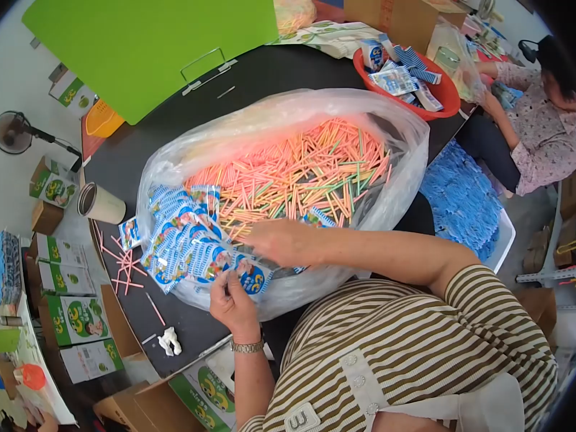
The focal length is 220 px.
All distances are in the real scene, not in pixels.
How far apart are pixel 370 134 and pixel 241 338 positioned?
481 millimetres

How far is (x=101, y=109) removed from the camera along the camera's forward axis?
558 mm

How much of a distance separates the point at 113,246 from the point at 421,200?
0.82 m

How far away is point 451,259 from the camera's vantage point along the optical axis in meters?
0.23

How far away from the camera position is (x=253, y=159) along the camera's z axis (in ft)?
1.46

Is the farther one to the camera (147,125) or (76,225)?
(76,225)

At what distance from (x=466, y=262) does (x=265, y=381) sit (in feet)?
1.17

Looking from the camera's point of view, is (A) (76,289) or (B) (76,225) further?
(B) (76,225)

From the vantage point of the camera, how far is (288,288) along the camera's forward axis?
14.68 inches

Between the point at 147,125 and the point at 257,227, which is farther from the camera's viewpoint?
the point at 147,125

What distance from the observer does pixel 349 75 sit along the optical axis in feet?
1.84

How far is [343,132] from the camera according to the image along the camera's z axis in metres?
0.45

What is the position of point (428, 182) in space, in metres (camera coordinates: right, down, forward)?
(0.442, -0.107, 0.587)

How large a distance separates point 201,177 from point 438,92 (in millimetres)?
647

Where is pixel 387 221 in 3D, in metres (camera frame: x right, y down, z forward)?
(0.166, 0.009, 0.342)

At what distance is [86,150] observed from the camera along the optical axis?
1.929ft

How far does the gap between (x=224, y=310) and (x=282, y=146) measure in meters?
0.34

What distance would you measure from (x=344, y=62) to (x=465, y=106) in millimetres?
431

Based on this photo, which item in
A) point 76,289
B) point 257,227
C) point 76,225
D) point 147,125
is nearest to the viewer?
point 257,227

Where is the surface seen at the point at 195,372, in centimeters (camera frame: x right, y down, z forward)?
(-34.3, 59.8, 63.0)

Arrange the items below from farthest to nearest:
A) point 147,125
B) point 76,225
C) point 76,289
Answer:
point 76,225 > point 76,289 > point 147,125

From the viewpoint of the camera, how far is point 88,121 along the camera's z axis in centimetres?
52.1

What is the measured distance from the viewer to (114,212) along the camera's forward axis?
1.415 ft
